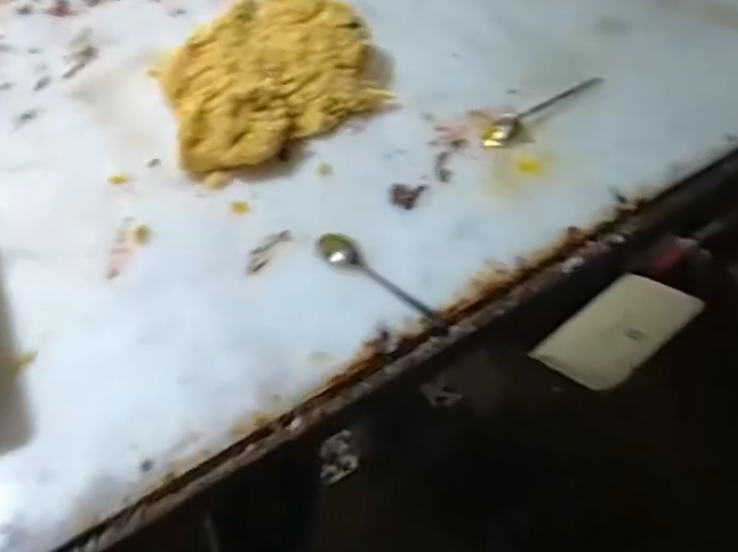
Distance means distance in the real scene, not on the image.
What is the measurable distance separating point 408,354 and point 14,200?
0.39 metres

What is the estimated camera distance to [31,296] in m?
0.58

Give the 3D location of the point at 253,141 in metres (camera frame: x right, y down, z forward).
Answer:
(-0.112, -0.131, 0.663)

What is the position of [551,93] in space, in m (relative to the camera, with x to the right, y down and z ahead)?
(0.204, -0.208, 0.799)

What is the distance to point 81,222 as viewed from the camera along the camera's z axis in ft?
2.08

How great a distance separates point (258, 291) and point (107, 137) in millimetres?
240

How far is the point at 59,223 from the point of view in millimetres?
629

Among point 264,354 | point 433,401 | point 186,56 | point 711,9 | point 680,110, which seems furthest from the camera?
point 433,401

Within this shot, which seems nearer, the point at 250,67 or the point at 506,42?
the point at 250,67

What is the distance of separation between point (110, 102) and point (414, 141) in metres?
0.33

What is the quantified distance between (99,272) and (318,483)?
0.68 meters

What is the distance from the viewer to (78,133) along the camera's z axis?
69.3cm

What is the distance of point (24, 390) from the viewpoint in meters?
0.55

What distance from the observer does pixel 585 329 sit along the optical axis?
1.06 m

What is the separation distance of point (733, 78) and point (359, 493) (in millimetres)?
838

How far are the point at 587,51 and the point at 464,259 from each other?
1.159ft

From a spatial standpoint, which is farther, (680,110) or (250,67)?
(680,110)

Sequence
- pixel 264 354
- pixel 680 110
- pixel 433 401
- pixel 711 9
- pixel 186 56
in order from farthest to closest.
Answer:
pixel 433 401 → pixel 711 9 → pixel 680 110 → pixel 186 56 → pixel 264 354

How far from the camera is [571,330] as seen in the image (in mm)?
1068

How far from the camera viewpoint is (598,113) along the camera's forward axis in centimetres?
79.1

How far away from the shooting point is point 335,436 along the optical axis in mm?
1161

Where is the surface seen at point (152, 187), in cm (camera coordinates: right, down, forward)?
(-21.2, -8.7, 66.4)

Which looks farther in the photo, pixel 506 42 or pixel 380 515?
pixel 380 515
